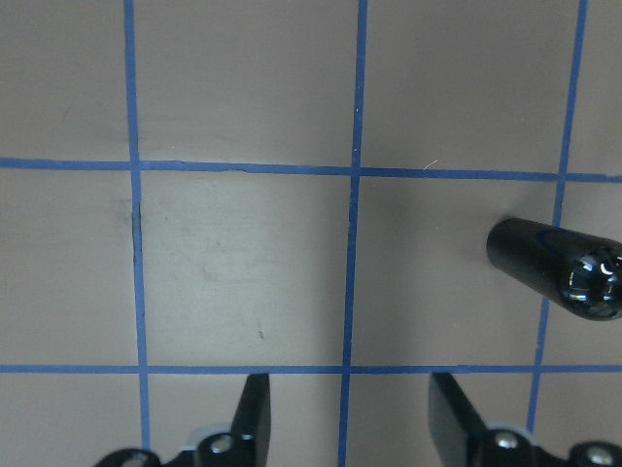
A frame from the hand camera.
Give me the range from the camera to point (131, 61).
0.468 m

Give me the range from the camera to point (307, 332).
0.534 m

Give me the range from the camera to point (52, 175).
0.483 m

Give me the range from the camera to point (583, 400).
0.574 m

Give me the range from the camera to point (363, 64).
0.484 m

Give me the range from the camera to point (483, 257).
0.532 m

